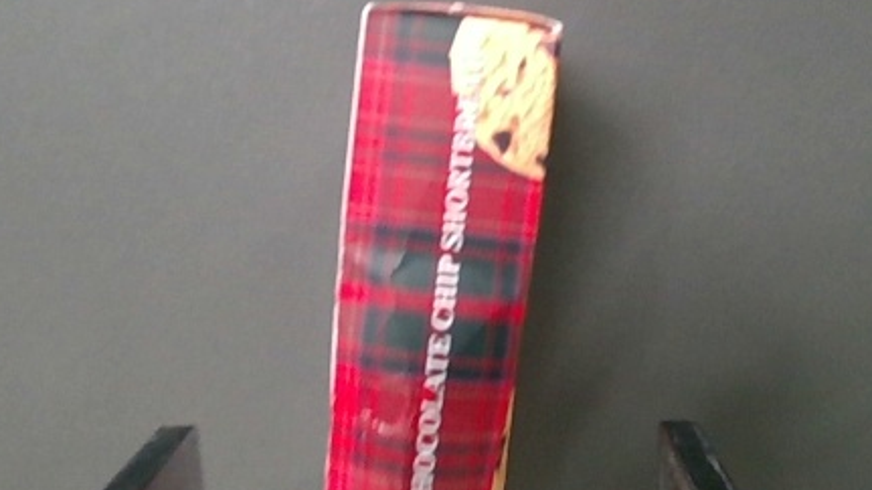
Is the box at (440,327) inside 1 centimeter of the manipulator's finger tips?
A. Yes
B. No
B
